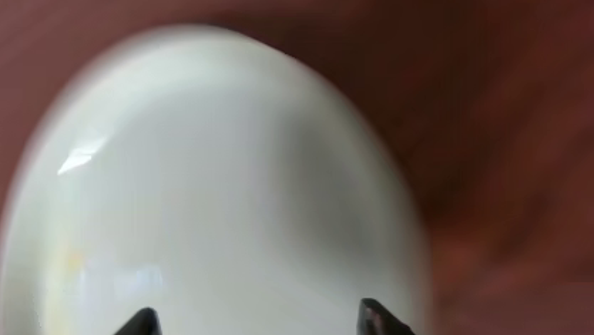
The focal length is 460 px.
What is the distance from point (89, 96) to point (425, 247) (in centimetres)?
15.8

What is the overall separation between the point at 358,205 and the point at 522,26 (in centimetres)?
7.8

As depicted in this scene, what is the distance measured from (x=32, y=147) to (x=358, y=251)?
17.4 centimetres

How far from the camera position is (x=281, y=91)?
177mm

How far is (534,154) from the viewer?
0.497 ft

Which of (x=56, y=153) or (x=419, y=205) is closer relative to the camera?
(x=419, y=205)

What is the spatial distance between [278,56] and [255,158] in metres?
0.041

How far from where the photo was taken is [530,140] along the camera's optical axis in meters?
0.153

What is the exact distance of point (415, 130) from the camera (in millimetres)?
164

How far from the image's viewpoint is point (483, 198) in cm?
15.5

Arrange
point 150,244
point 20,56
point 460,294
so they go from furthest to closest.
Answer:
point 20,56 → point 150,244 → point 460,294

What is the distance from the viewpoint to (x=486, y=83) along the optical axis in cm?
15.9

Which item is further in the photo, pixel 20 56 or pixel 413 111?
pixel 20 56

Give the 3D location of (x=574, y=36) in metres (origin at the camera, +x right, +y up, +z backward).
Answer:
(0.085, 0.040, -0.152)

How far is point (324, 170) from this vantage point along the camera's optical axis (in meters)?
0.172

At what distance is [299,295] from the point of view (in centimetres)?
16.8

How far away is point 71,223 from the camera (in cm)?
20.2

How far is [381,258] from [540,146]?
0.199ft

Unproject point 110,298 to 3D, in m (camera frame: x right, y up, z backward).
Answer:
(-0.082, -0.058, -0.195)

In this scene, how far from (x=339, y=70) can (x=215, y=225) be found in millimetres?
76

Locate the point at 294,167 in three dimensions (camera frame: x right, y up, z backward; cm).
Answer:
(-0.2, 0.0, -17.5)

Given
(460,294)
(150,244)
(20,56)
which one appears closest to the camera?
(460,294)
